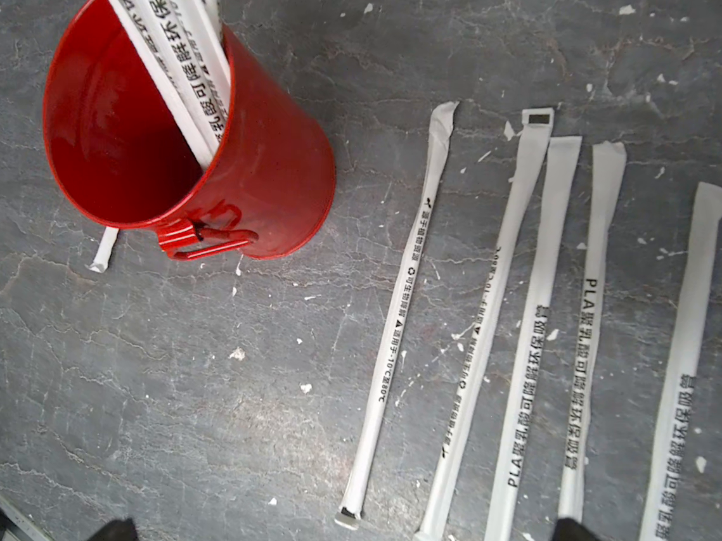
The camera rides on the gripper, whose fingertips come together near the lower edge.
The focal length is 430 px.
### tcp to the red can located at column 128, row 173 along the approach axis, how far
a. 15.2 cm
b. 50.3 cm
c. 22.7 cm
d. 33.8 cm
a. 15.2 cm

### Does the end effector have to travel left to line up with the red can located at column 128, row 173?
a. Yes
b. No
a. Yes

